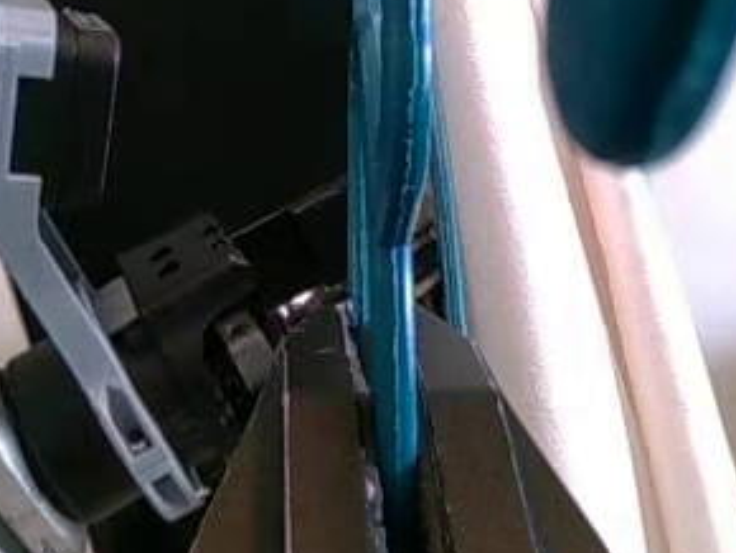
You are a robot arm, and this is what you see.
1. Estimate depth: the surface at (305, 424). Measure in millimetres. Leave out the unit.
78
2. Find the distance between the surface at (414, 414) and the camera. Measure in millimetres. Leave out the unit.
78
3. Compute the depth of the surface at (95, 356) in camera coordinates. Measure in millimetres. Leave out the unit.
235
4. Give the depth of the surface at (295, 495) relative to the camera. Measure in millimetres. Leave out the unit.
72
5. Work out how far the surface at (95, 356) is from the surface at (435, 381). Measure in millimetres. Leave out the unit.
167
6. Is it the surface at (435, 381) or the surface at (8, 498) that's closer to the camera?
surface at (435, 381)
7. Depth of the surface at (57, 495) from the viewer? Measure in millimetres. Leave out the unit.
258
